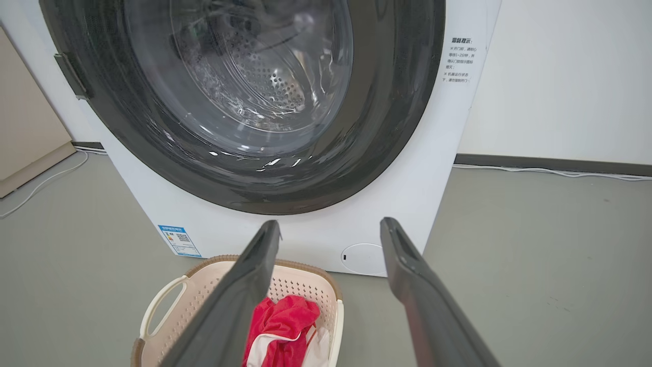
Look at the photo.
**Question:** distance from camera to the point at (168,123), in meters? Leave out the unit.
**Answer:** 0.386

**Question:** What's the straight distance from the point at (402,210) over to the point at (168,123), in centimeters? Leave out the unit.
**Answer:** 39.9

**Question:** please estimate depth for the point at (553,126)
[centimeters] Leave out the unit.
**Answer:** 71.4

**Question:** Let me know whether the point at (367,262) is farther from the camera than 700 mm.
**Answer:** No

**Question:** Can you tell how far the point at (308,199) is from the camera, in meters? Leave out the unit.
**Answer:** 0.394

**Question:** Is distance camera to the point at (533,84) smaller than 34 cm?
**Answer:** No

